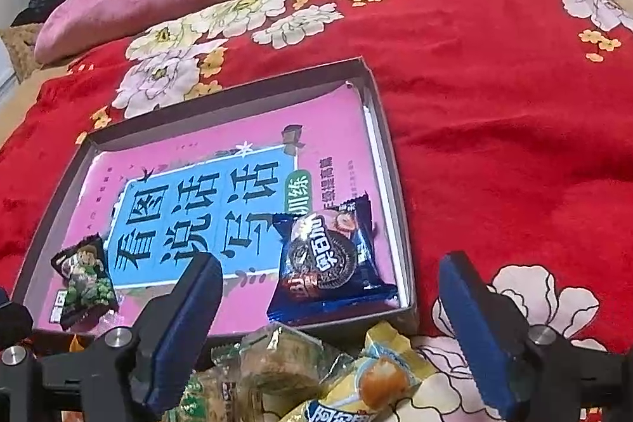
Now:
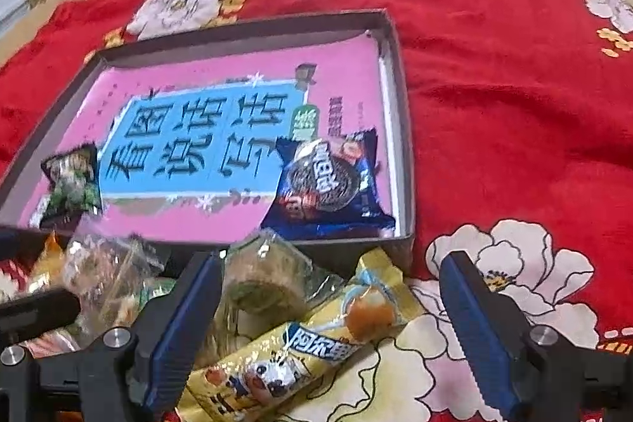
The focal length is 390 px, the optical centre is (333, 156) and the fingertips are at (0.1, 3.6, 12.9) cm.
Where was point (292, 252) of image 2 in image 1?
[301, 338]
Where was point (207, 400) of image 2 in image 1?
out of view
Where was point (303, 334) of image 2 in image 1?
[323, 410]
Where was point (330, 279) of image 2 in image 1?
[341, 358]
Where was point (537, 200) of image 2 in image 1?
[537, 239]
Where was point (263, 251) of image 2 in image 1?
[273, 345]
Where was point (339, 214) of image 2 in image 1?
[342, 290]
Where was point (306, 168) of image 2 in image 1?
[304, 246]
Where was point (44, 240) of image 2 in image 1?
[67, 339]
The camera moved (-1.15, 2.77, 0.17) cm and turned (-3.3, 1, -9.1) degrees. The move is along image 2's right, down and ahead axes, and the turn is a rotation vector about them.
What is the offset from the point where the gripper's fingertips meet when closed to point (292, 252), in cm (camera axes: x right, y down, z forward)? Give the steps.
Same point in image 1: (301, 338)
Lens distortion: too large to triangulate
Depth ≈ 16.3 cm
Right of the camera = (x − centre x) × depth ÷ focal length = (292 − 333) × 16.3 ÷ 390 = -1.7 cm
Down from the camera = (y − centre y) × depth ÷ focal length = (252 − 156) × 16.3 ÷ 390 = 4.0 cm
From the fingertips = (right, down, depth) − fingertips = (-1.7, 4.0, 16.3) − (0.1, 3.6, 12.9) = (-1.8, 0.4, 3.4) cm
Would the fingertips close on that exact spot? no
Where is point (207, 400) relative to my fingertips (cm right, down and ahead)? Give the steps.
Same point in image 1: out of view, so can't triangulate
Depth ≈ 13.1 cm
Right of the camera ≈ -5.2 cm
Down from the camera ≈ 10.0 cm
From the fingertips = (right, down, depth) − fingertips = (-5.2, 10.0, 13.1) − (0.1, 3.6, 12.9) = (-5.3, 6.4, 0.2) cm
Would the fingertips close on that exact spot? no
